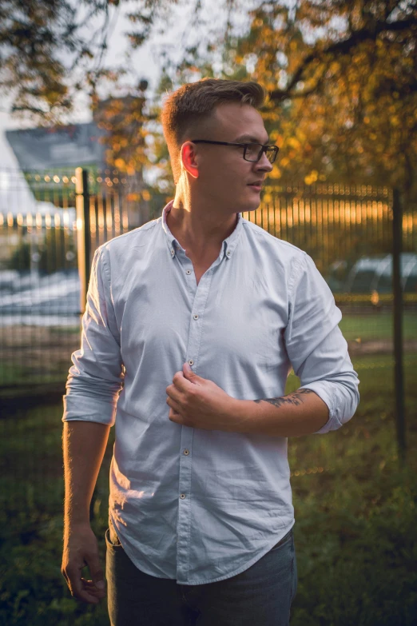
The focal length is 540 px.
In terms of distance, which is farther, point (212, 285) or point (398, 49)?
point (398, 49)

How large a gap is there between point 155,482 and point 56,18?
16.0 feet

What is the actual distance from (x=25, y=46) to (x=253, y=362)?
495 cm

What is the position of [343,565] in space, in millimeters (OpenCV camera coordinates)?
(960, 1790, 3844)

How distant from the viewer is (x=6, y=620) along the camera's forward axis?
10.8 ft

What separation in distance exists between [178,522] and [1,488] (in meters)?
4.27

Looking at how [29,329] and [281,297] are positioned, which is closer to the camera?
[281,297]

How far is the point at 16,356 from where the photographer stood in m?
7.03

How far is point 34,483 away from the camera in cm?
542

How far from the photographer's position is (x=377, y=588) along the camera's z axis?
3609mm

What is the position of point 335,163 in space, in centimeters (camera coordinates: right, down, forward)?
(214, -251, 912)

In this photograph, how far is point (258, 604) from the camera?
1528 mm

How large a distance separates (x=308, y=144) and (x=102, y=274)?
7513 mm

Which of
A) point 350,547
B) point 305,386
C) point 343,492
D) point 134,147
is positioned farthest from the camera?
point 134,147

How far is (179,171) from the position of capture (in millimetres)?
1819

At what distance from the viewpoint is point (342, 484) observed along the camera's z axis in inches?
208

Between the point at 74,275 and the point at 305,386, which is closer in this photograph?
the point at 305,386

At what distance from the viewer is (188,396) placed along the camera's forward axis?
57.6 inches

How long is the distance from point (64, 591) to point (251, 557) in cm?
262

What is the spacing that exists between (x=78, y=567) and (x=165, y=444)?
1.58 feet

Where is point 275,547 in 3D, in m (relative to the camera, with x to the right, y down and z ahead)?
(0.19, 0.68, 1.58)

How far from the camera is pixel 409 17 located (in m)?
5.16

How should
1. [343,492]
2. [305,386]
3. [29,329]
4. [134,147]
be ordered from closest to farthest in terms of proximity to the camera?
[305,386]
[343,492]
[29,329]
[134,147]
